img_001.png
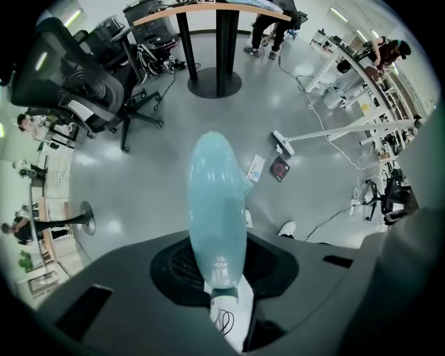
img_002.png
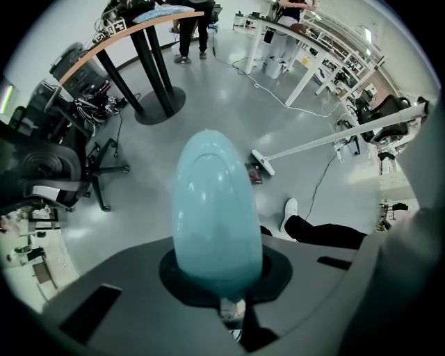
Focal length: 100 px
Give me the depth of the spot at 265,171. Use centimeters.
82.3 centimeters
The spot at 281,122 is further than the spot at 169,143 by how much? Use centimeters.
13.2 centimeters
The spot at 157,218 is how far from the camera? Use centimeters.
68.9 centimeters
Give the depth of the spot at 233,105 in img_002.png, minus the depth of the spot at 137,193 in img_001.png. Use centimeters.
15.8 centimeters
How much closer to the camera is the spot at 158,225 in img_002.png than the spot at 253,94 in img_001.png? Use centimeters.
20.9 centimeters
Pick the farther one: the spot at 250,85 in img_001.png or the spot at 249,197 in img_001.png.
the spot at 250,85 in img_001.png
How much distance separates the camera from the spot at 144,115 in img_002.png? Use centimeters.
83.4 centimeters
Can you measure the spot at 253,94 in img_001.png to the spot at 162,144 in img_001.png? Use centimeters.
100.7 centimeters
